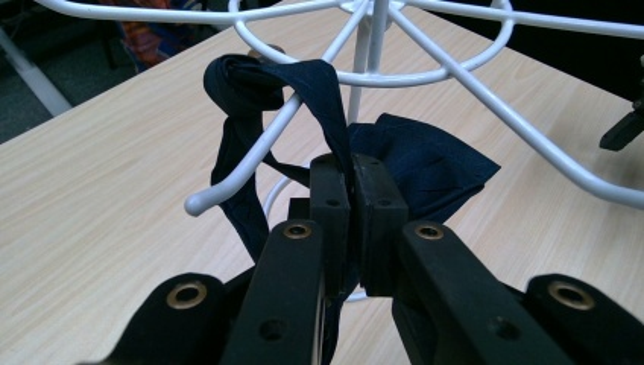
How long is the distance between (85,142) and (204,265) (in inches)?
7.72

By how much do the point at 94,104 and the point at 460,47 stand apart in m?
0.468

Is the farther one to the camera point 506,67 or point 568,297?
point 506,67

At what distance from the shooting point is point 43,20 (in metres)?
1.538

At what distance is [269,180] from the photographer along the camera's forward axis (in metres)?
0.320

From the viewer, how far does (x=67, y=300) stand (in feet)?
0.822

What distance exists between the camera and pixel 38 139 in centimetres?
33.8

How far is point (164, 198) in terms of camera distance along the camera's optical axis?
304 millimetres

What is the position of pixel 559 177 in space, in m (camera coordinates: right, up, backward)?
(0.244, 0.006, -0.336)

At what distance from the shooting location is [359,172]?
0.100m

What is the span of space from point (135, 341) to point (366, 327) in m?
0.223

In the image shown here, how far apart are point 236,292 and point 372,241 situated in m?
0.035

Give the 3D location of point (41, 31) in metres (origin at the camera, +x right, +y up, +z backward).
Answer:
(-1.275, 0.689, -1.489)

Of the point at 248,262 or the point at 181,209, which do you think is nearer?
the point at 248,262

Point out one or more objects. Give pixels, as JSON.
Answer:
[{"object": "dark blue cloth", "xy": [325, 98]}]

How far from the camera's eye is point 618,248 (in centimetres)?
29.4

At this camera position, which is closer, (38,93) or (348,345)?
(348,345)

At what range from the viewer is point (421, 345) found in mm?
69
